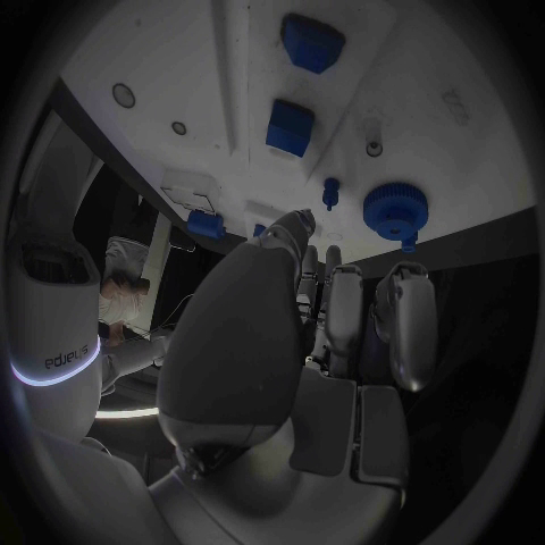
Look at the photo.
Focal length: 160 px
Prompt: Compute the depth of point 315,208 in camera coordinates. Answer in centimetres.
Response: The camera is 14.4 centimetres from point 315,208.

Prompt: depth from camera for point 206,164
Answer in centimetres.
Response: Roughly 12.4 centimetres from the viewpoint.

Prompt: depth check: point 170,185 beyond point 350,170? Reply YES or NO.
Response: YES

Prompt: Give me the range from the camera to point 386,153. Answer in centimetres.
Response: Close to 6.7 centimetres.

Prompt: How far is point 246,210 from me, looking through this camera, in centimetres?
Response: Its depth is about 17.4 centimetres.

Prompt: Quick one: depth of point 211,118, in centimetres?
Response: Approximately 7.3 centimetres.

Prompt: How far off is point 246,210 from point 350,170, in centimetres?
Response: Best guess: 11.9 centimetres.

